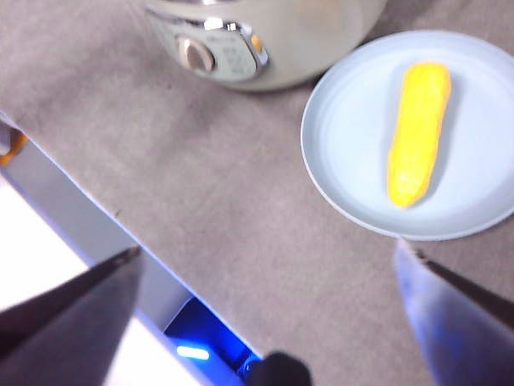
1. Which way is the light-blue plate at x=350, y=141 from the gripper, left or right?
right
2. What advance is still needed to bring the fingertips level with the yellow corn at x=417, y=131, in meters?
0.192 m
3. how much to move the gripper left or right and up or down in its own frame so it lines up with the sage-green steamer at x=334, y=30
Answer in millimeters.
55 mm right, then 74 mm up
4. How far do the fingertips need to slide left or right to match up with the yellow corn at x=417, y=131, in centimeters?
12.0 cm right
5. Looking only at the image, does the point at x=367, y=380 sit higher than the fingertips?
no
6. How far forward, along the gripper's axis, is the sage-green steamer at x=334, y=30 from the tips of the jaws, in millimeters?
246 mm
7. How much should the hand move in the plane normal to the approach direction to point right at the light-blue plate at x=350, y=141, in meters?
0.074 m right, then 0.023 m down
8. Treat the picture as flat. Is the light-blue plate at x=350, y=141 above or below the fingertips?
above
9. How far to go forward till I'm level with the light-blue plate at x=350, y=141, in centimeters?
23.3 cm
